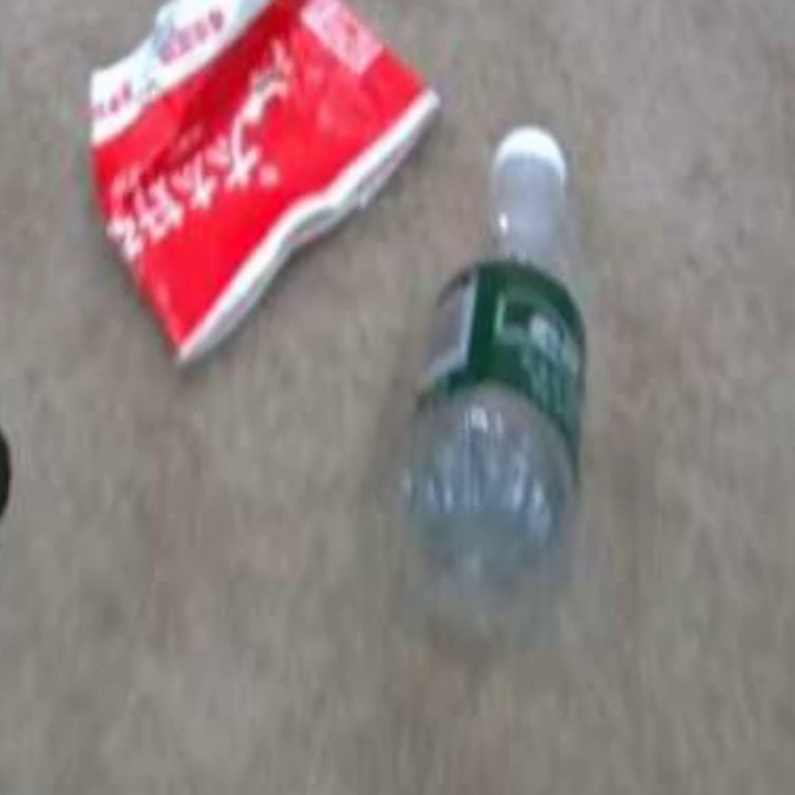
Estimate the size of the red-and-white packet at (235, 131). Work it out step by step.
Physical span: about 14.9 cm
Edge pixels: (115, 244), (357, 17)
Span in the image = sqrt((357 - 115)^2 + (244 - 17)^2) = 332 px
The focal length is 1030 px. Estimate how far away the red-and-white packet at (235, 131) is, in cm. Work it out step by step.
Depth = focal length * physical span / span in the image = 1030 * 14.9 / 332 = 46.2 cm
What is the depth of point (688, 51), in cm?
53.4
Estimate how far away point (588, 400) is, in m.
0.41
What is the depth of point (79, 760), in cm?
32.5
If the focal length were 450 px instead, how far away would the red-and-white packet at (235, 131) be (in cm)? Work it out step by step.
Depth = focal length * physical span / span in the image = 450 * 14.9 / 332 = 20.2 cm
